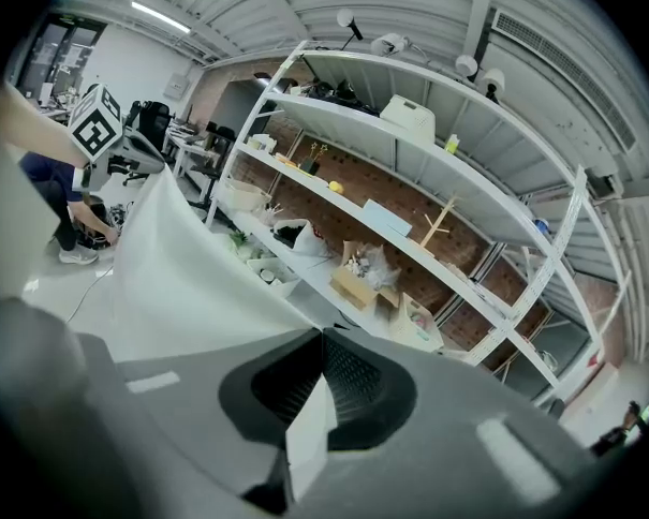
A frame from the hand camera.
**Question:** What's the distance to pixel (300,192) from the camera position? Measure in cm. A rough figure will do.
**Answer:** About 150 centimeters from the camera.

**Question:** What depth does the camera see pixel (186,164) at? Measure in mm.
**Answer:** 2217 millimeters or so.

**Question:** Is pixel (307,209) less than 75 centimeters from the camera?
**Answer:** no

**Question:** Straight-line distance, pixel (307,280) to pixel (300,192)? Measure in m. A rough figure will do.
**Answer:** 1.01 meters or so.

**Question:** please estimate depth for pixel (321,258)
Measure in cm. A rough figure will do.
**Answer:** 110 centimeters.

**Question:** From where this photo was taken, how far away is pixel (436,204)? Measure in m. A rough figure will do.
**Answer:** 1.07 meters, roughly.

